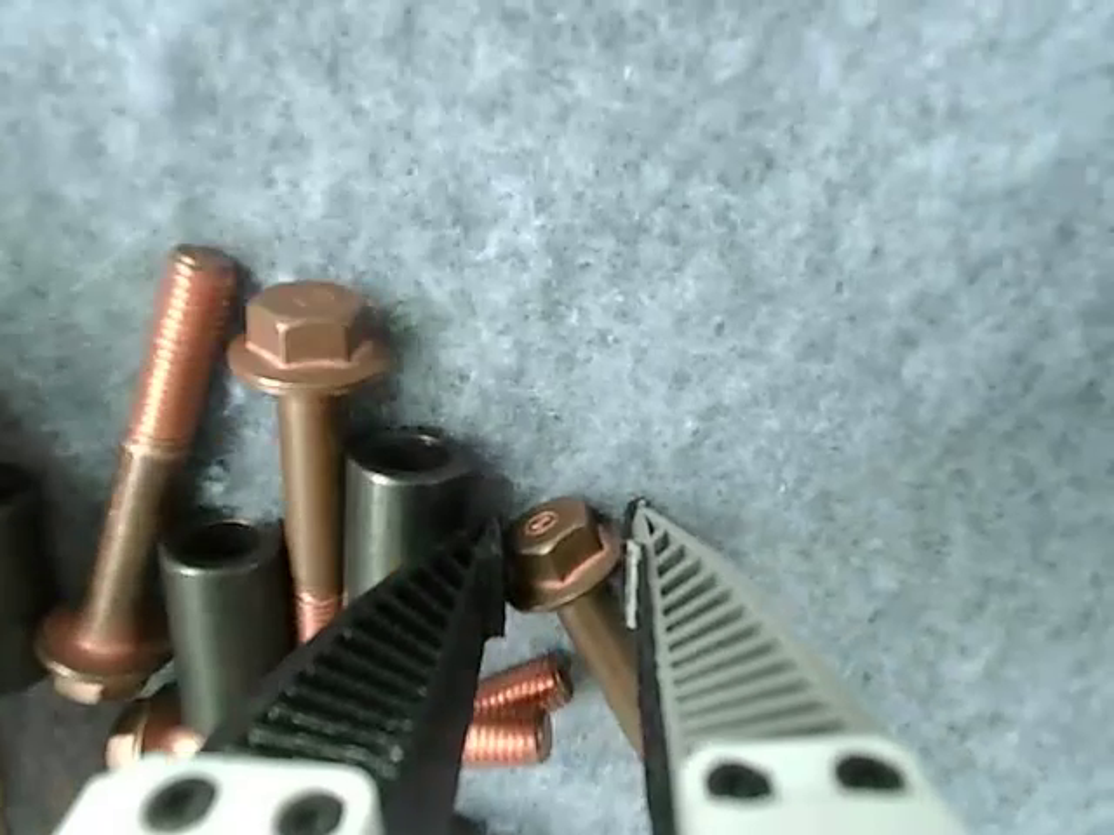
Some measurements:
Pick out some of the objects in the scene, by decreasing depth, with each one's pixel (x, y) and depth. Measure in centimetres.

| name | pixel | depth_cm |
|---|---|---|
| dark metal cylindrical sleeve | [26, 581] | 12.1 |
| dark metal cylindrical sleeve | [227, 581] | 11.5 |
| dark metal cylindrical sleeve | [409, 489] | 10.9 |

